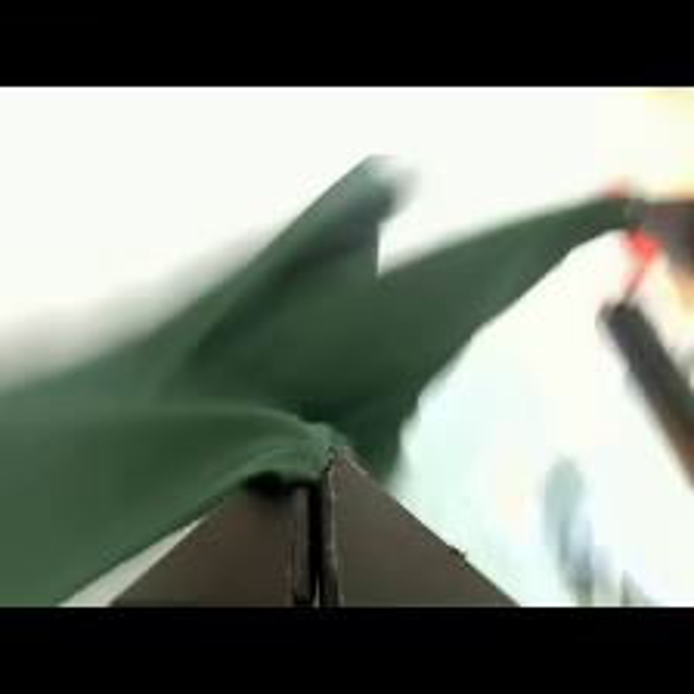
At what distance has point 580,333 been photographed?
1.22 metres

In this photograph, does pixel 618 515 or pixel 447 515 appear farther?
pixel 618 515

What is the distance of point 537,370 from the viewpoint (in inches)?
41.40

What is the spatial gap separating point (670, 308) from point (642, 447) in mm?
521

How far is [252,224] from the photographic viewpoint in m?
0.74

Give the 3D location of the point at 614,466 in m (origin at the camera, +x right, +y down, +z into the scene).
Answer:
(0.419, 0.154, 1.069)

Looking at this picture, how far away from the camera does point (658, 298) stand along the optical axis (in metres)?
1.54

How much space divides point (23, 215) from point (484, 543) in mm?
551

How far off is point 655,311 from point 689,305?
0.486 feet

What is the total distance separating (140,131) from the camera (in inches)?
26.24

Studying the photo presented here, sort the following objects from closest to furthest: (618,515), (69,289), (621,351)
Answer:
(69,289), (618,515), (621,351)

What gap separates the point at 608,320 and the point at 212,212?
874 millimetres

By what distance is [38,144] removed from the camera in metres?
0.58

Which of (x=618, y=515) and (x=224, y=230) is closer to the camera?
(x=224, y=230)

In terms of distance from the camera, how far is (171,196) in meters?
0.67

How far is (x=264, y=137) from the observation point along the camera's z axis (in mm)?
797

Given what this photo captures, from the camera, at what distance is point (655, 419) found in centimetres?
123.1

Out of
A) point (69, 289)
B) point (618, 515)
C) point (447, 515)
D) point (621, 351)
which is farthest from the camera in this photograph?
point (621, 351)

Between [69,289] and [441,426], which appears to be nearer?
[69,289]

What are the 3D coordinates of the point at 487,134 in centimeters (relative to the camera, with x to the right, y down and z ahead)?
(27.1, -37.1, 122.8)

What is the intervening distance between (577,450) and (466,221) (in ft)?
1.16

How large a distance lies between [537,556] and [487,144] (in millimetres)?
687

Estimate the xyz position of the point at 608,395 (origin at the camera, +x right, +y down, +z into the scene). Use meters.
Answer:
(0.449, 0.057, 1.171)
